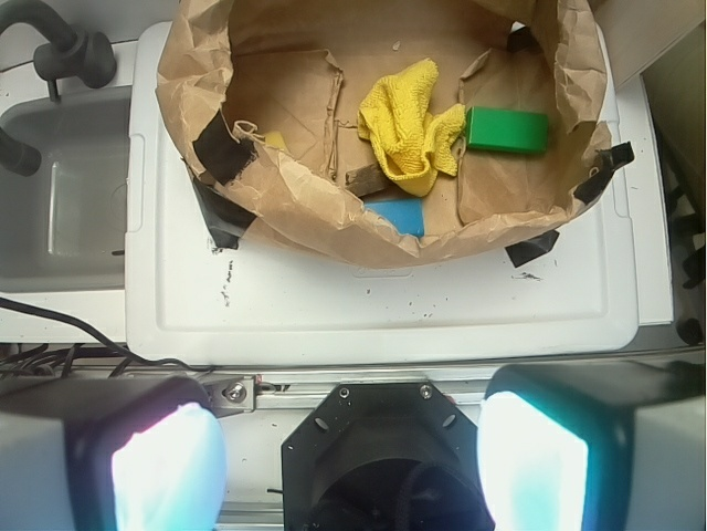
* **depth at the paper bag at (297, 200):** 17.2 centimetres
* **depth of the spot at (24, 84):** 31.9 centimetres
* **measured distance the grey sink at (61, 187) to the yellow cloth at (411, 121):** 36.5 centimetres
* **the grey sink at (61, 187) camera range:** 36.9 centimetres
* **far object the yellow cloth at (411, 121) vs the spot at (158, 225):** The spot at (158, 225)
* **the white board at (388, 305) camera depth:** 28.6 centimetres
